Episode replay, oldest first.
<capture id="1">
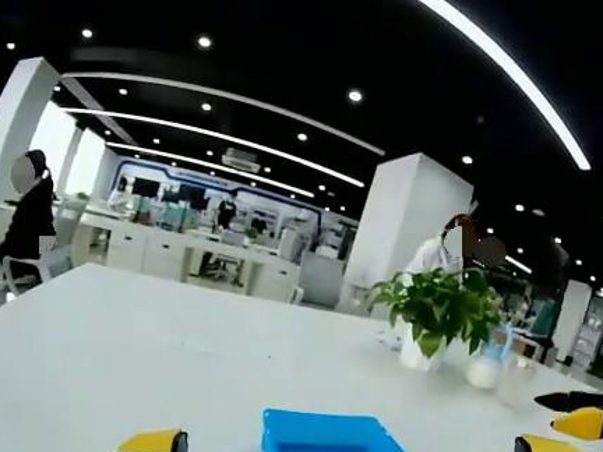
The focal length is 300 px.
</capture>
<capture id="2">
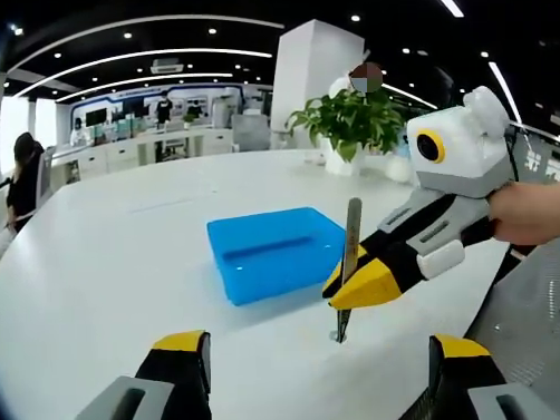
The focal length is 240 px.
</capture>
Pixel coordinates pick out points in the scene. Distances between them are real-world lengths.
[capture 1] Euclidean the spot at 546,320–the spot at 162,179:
5.93 m
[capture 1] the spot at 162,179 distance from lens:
5.18 m
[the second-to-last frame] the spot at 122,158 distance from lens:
5.16 m
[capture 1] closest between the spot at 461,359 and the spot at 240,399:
the spot at 240,399
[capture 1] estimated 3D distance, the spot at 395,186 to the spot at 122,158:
5.23 m
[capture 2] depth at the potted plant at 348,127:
0.69 m
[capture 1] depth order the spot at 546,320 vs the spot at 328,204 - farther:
the spot at 328,204
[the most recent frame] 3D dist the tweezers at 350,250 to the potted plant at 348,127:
0.63 m
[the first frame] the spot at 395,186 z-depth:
3.43 m
